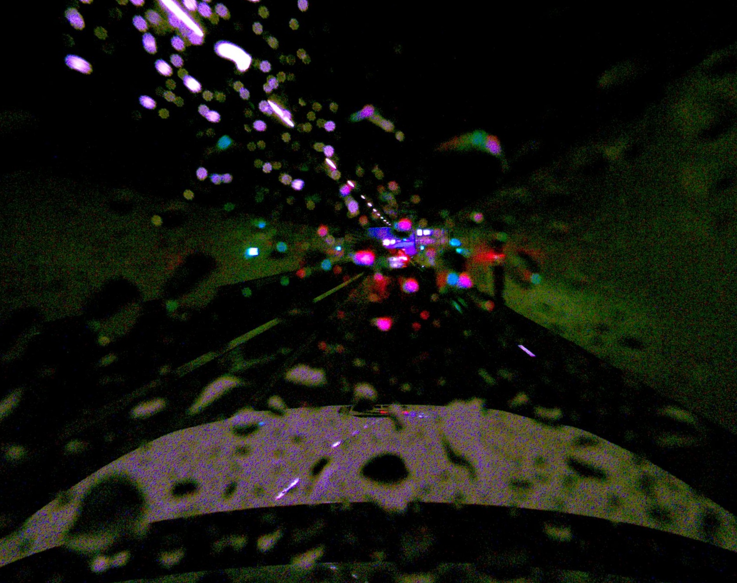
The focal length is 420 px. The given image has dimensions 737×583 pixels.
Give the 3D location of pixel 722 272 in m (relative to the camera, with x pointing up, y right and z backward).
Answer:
(0.16, 2.84, -3.42)

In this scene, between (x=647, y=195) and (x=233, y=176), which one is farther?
(x=233, y=176)

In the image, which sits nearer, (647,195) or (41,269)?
(647,195)

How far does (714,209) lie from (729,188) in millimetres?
202

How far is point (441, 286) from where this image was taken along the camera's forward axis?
16.8 metres

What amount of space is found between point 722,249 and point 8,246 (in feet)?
34.6

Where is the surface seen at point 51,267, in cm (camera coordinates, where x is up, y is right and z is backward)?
(52, -660, -882)

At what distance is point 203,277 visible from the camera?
1517 cm

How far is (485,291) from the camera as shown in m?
13.3

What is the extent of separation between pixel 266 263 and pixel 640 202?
19.1 meters

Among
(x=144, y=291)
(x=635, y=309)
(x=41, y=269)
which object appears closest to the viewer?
(x=635, y=309)

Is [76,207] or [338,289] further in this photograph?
[338,289]

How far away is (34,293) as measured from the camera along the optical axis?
846cm

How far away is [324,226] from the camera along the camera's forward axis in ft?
121

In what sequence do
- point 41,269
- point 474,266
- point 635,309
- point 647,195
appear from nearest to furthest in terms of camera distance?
point 647,195 → point 635,309 → point 41,269 → point 474,266

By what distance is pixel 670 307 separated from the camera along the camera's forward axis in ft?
13.5

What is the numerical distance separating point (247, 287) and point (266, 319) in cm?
807

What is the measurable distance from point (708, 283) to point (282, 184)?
2135 cm

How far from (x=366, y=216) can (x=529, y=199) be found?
40.2m

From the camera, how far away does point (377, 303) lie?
37.8 ft

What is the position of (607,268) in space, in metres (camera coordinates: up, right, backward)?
(0.30, 2.98, -5.29)

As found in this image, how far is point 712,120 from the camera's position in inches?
131

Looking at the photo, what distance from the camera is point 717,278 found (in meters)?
3.45
